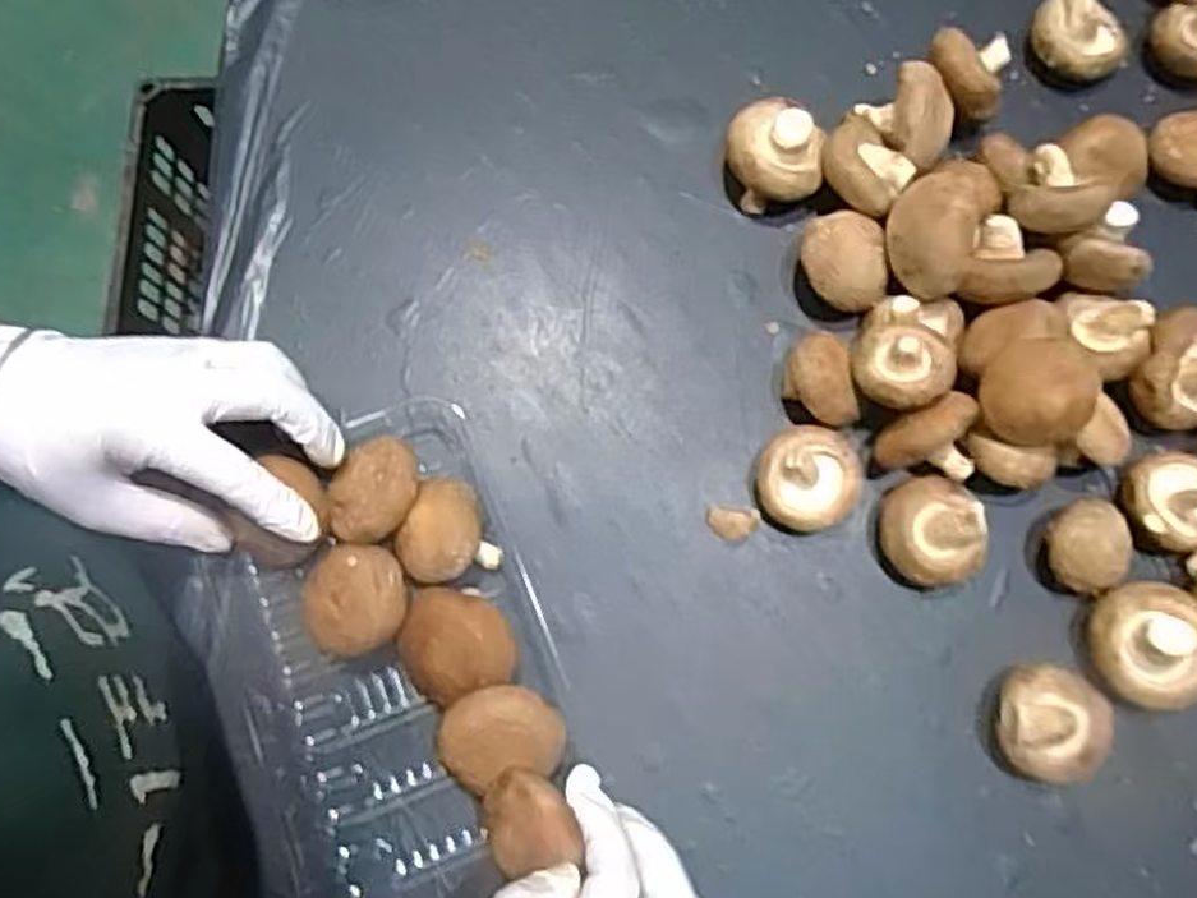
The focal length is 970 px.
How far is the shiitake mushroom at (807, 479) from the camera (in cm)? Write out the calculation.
Edges: (752, 479), (863, 479)
True size: about 4.7 cm
Size in the image = 863 - 752 = 111 px
Distance from the camera = focal length * true size / size in the image = 970 * 4.7 / 111 = 41.1 cm
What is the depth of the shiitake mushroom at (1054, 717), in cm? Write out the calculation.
Edges: (992, 724), (1115, 724)
True size: about 4.9 cm
Size in the image = 1115 - 992 = 123 px
Distance from the camera = focal length * true size / size in the image = 970 * 4.9 / 123 = 38.6 cm
